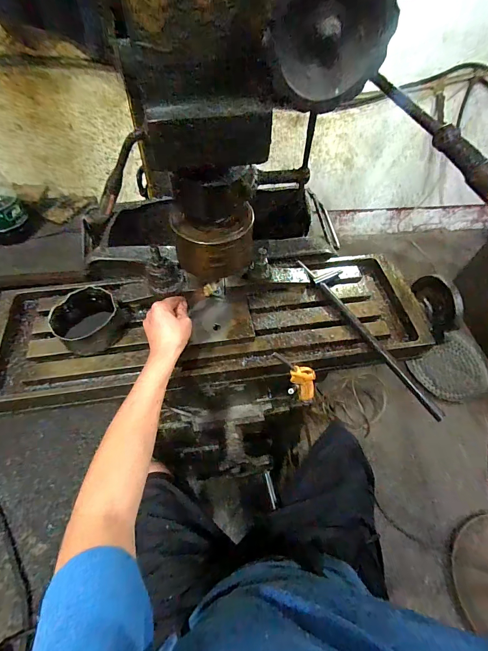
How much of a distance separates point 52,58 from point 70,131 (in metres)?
0.277

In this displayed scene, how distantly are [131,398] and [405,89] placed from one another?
169.0cm

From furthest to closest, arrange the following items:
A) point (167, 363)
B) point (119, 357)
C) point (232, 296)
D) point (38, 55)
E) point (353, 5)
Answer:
1. point (38, 55)
2. point (232, 296)
3. point (119, 357)
4. point (167, 363)
5. point (353, 5)

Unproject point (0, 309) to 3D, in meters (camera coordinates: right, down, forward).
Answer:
(-0.463, -0.029, 0.600)

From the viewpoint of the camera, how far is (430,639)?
0.773 ft

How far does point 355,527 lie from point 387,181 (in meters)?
1.811

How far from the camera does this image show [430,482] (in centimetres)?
128.1

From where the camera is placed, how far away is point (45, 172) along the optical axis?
1558 millimetres

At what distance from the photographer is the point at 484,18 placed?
48.80 inches

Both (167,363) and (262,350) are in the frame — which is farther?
(262,350)

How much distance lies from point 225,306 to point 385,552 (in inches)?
43.62

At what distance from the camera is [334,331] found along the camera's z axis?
1.968 ft

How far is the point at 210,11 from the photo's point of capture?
0.826 ft

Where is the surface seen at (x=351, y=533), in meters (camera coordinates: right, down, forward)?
(0.183, 0.355, 0.540)

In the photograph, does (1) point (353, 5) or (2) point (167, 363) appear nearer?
(1) point (353, 5)

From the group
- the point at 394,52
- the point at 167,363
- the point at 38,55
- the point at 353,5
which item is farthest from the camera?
the point at 394,52

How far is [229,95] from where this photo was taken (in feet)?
0.965

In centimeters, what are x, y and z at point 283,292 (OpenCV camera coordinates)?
(7.9, -6.5, 64.1)

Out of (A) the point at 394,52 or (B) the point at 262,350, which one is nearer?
(B) the point at 262,350

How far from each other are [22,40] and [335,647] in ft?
5.834

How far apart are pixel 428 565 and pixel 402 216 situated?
71.00 inches

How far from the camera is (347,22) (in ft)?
0.835

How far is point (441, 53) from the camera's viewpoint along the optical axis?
4.331ft
